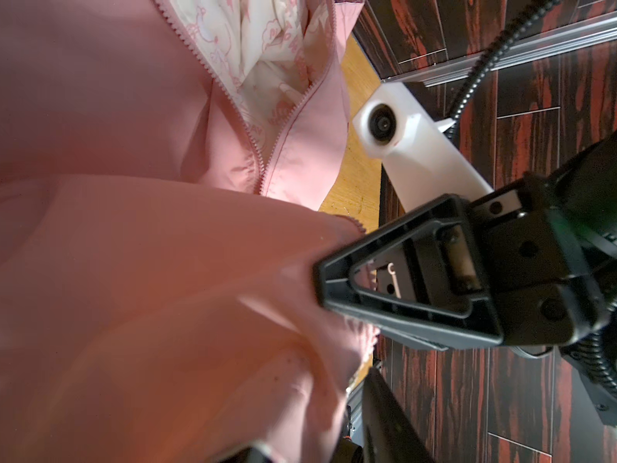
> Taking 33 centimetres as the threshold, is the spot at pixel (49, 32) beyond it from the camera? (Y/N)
N
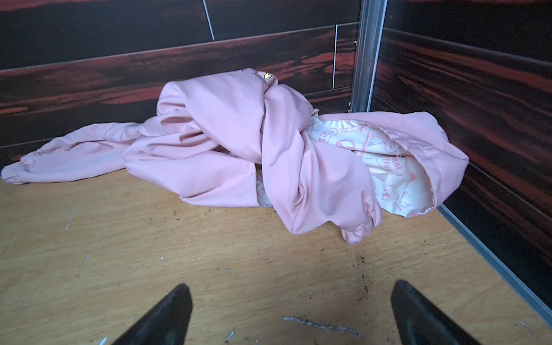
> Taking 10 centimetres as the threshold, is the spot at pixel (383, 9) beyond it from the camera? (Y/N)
Y
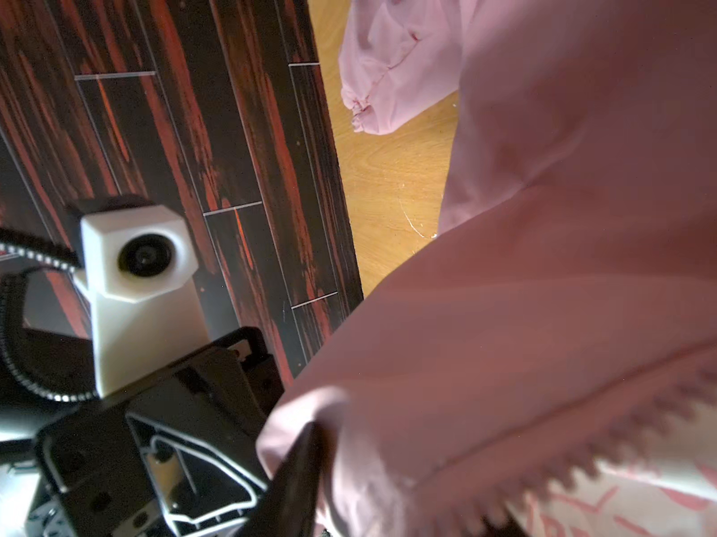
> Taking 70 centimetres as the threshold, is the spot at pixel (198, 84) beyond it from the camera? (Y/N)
N
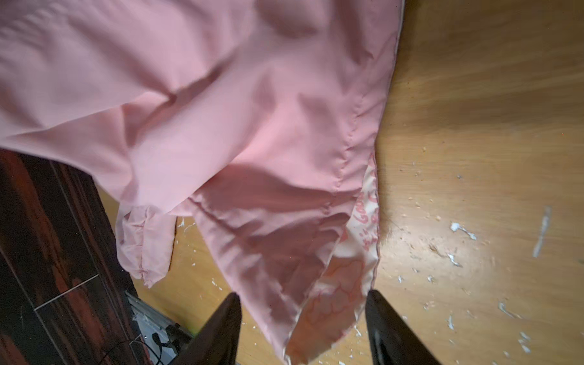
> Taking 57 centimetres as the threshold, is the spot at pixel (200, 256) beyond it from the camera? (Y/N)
N
